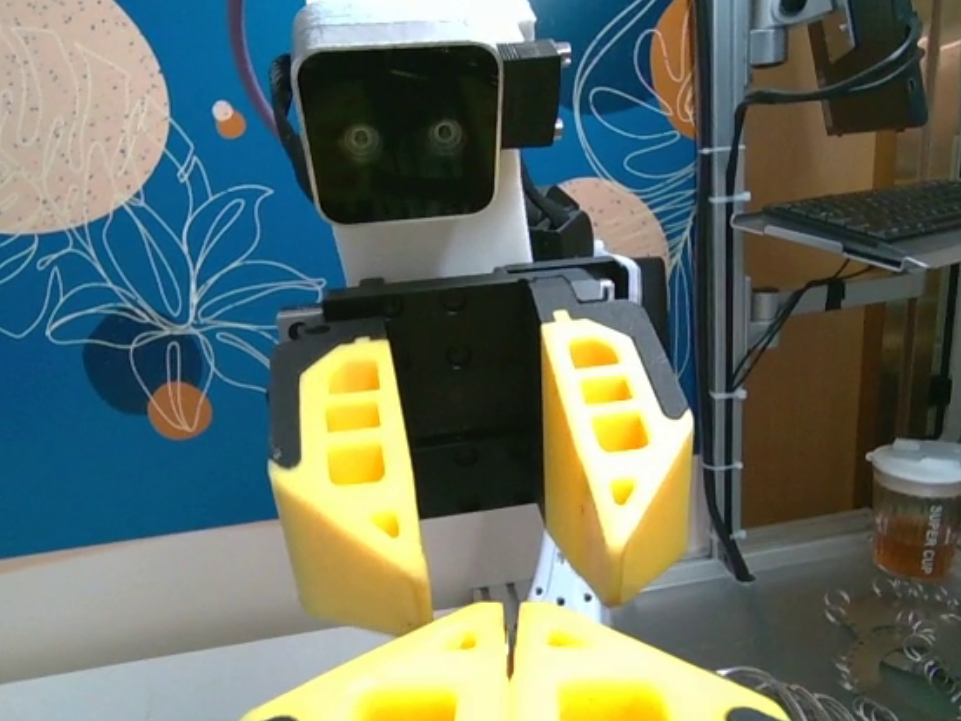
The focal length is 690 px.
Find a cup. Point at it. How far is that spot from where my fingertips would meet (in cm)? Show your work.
Where the fingertips would meet: pixel (513, 640), depth ≈ 9.4 cm
Cup: pixel (921, 478), depth ≈ 67.7 cm
Ahead = object depth − fingertip depth = 67.7 − 9.4 = 58.3 cm
Right of the fingertips ≈ 41.6 cm
Down from the fingertips ≈ 5.7 cm
Straight-line distance = √(ahead² + right² + down²) = √(58.3² + 41.6² + 5.7²) = 71.8 cm
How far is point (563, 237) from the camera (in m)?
0.293
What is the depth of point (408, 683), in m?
0.072
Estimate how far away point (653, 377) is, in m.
0.149
